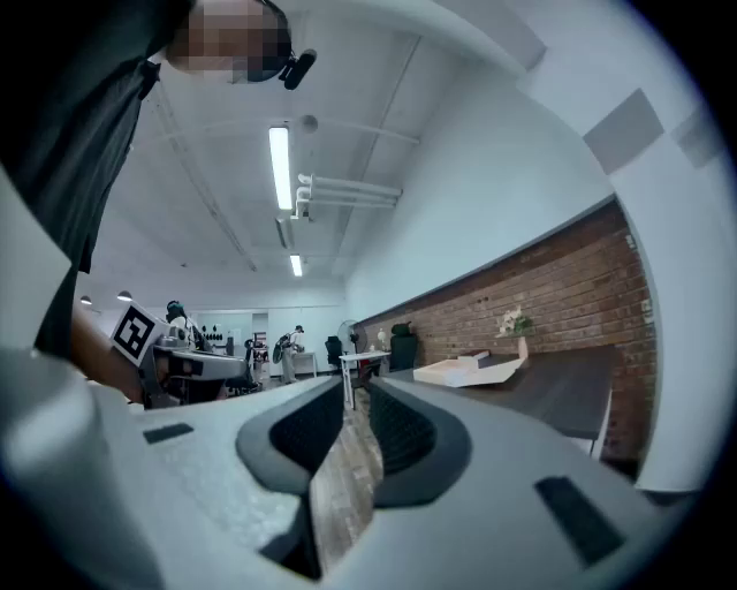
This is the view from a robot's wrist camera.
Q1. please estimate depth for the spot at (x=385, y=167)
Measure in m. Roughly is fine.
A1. 2.1 metres

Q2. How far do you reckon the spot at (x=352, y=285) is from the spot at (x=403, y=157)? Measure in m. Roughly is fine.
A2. 3.3 metres

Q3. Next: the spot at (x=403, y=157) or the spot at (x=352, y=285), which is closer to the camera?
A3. the spot at (x=403, y=157)

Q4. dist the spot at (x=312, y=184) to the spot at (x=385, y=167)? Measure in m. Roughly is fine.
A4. 1.0 metres

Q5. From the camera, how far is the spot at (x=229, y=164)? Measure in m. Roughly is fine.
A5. 1.7 metres

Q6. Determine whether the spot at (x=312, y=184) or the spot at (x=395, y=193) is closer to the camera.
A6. the spot at (x=312, y=184)

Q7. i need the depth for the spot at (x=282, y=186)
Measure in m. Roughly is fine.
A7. 1.9 metres

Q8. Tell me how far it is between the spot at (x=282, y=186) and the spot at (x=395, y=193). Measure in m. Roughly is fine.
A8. 1.5 metres

